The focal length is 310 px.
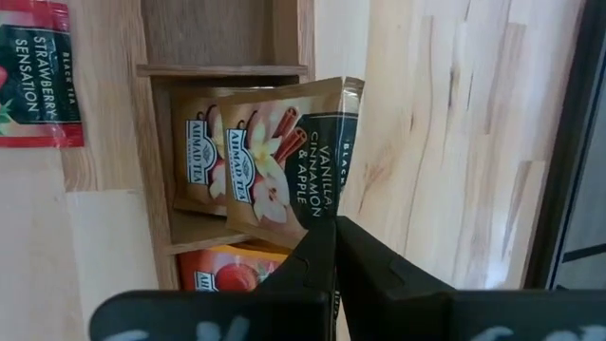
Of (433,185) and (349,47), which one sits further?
(433,185)

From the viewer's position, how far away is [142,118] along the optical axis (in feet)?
0.405

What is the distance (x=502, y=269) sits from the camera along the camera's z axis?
1.036 ft

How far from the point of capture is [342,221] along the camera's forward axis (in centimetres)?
10.0

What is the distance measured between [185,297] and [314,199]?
76mm

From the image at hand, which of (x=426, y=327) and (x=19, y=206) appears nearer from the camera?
(x=426, y=327)

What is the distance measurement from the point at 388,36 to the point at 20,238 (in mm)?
244

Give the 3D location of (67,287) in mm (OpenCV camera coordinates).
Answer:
(-129, 64, 167)

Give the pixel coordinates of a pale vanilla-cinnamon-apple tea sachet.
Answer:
[285, 156]

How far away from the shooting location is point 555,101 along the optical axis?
28.9cm

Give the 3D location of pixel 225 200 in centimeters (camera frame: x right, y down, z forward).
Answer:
(-3.7, 1.4, 14.6)

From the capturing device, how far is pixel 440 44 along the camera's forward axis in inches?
8.94

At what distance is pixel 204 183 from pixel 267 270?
0.052 meters

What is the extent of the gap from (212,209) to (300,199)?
0.059 metres

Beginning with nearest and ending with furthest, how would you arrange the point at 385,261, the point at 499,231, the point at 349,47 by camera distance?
the point at 385,261 < the point at 349,47 < the point at 499,231

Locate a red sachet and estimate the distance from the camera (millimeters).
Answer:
[222,280], 150 millimeters

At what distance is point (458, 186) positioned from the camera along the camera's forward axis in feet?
0.873

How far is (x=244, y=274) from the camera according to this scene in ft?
0.482

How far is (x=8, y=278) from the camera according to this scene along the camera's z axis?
15.6 cm
